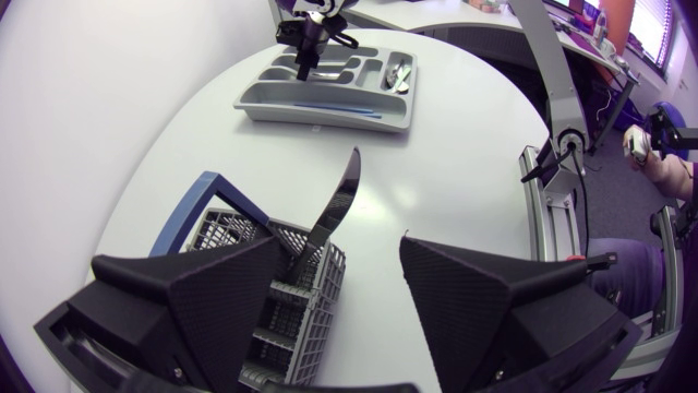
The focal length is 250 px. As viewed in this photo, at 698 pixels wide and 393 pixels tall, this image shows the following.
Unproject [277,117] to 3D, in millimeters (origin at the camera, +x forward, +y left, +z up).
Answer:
(484, 125, 124)

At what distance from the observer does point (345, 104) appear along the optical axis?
0.49m

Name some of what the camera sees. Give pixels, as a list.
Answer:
- black knife [335,206]

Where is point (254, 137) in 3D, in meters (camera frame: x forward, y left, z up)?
(0.488, 0.174, 0.085)

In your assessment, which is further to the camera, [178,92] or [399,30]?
[399,30]

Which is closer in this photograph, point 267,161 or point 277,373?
point 277,373

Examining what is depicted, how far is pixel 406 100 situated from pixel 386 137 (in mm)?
82

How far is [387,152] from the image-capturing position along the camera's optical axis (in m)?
0.41

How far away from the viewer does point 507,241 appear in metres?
0.29

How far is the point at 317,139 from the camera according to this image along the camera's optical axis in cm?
45.7

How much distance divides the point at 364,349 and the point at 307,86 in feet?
1.56

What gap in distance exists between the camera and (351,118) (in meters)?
0.42

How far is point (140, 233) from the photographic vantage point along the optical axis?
0.39 m

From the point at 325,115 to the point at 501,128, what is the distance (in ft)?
1.15

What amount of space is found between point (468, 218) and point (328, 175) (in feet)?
0.76

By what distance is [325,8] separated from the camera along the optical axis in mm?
327

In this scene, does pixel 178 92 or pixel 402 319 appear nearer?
pixel 402 319

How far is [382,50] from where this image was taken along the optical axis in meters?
0.55
